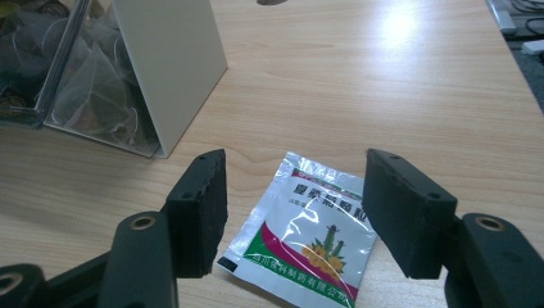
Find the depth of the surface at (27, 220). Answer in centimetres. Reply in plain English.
Looking through the camera, the surface at (27, 220) is about 19.6 cm away.
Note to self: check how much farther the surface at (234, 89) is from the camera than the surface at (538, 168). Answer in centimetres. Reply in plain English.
Relative to the surface at (538, 168), the surface at (234, 89) is further back by 9.5 cm.
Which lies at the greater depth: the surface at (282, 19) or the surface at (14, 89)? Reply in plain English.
Between the surface at (14, 89) and the surface at (282, 19), the one that lies farther from the camera is the surface at (282, 19).
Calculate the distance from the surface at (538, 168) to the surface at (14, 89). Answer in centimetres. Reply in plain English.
In the real scene, the surface at (538, 168) and the surface at (14, 89) are separated by 33.1 cm, point to point.
